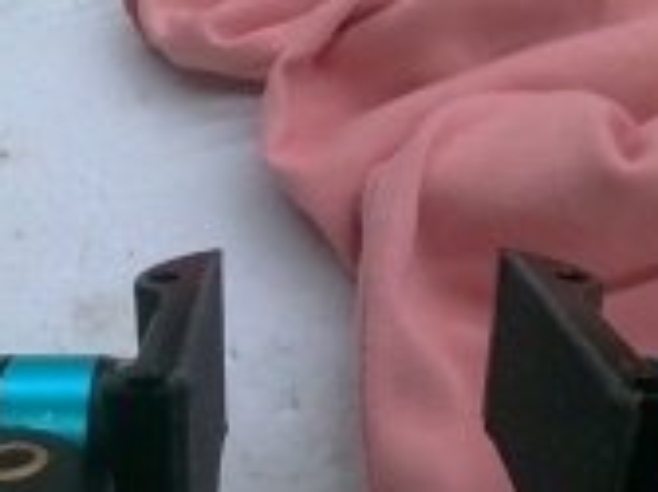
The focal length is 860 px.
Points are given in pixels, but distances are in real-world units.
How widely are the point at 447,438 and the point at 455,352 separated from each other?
1.8 centimetres

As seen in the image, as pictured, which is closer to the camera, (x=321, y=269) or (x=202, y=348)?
(x=202, y=348)

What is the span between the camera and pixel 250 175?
17.5cm

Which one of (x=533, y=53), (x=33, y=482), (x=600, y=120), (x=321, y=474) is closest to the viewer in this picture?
(x=33, y=482)

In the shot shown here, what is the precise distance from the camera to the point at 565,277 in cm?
9.7

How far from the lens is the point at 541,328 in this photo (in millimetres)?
91

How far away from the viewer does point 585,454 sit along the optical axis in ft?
0.262

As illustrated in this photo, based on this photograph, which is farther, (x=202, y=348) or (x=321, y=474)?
(x=321, y=474)

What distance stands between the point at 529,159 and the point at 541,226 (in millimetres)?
12

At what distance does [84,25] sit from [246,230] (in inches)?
2.96

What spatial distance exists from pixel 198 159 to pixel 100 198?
2.2cm

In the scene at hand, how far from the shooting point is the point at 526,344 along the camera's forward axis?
95mm

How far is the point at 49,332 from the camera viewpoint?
14.7 cm

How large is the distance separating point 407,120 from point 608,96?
4.0 centimetres

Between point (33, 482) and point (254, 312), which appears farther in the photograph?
point (254, 312)

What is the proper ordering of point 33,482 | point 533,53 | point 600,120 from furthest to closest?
point 533,53, point 600,120, point 33,482

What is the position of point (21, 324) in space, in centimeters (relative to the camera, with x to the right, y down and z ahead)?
(-5.4, 1.4, 14.8)

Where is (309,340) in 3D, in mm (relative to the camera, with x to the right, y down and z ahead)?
(-4, 17, 150)

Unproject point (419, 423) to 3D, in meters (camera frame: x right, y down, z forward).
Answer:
(0.012, 0.025, 0.118)

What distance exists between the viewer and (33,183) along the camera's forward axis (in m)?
0.171

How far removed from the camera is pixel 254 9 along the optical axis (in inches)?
7.39

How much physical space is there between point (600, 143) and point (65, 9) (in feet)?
0.430

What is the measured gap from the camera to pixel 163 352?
0.256ft
